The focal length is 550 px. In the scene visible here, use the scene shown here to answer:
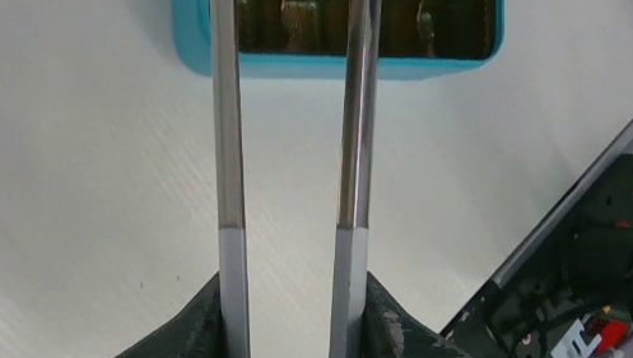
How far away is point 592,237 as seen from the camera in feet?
1.371

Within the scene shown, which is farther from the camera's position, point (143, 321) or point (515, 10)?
point (515, 10)

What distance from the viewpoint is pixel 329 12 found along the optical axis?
327 millimetres

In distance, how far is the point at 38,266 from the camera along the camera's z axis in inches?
10.90

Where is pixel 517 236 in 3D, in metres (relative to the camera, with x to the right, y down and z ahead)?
(0.155, 0.045, 0.426)

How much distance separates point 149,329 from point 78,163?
99mm

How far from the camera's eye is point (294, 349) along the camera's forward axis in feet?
1.128

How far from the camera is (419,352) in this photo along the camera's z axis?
0.089 metres

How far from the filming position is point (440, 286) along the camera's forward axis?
394 millimetres

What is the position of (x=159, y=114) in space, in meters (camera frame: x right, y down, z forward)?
(-0.086, -0.035, 0.303)

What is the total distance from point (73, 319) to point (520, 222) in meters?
0.322

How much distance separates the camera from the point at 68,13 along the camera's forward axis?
0.280 metres

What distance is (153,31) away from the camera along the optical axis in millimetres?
300

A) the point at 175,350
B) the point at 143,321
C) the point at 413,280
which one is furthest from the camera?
the point at 413,280

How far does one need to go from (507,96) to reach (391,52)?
139 millimetres

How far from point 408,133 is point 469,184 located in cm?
6.5

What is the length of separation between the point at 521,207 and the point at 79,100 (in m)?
0.321

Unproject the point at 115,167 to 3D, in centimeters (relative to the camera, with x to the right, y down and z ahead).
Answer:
(-10.8, -0.6, 29.3)

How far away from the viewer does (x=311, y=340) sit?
349 mm

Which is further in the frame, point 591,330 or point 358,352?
point 591,330

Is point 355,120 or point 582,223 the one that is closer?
point 355,120

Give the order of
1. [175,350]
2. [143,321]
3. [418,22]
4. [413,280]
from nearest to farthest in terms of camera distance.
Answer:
1. [175,350]
2. [143,321]
3. [418,22]
4. [413,280]

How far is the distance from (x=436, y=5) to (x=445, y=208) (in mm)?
139
